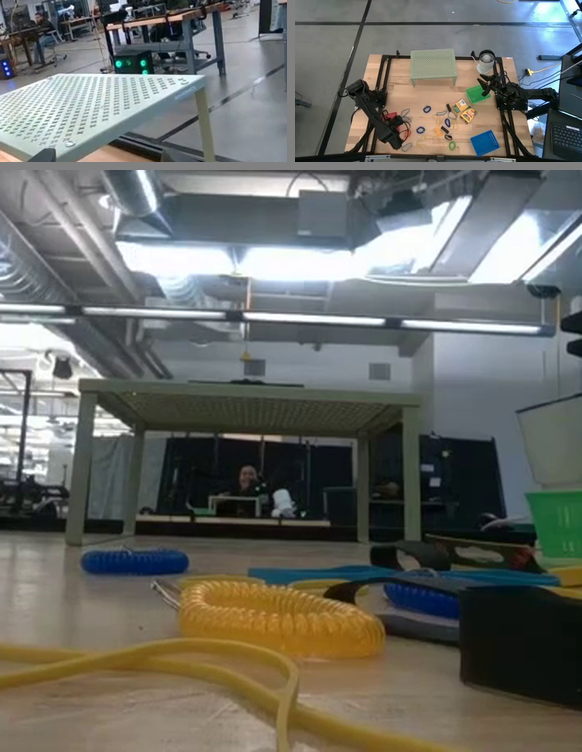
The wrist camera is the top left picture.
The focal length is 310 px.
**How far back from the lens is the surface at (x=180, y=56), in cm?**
381.5 cm

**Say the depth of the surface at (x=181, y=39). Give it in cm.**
362.1 cm

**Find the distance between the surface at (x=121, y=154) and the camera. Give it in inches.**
21.6 in

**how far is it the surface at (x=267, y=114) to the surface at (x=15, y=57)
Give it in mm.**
3638 mm

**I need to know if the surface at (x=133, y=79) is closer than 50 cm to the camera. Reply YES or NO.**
YES

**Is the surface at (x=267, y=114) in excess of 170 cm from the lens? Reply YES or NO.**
YES

